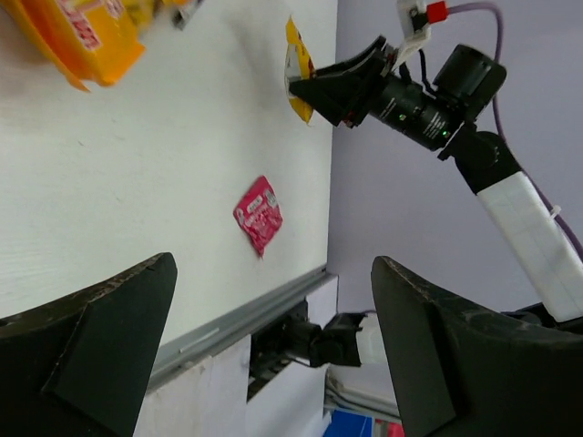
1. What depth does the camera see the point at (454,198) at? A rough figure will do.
75 cm
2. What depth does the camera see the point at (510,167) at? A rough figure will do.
41 cm
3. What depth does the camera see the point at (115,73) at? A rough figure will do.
23 cm
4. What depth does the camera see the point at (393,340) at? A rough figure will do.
12 cm
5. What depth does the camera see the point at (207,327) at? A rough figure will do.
45 cm
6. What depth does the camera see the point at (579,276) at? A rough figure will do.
40 cm
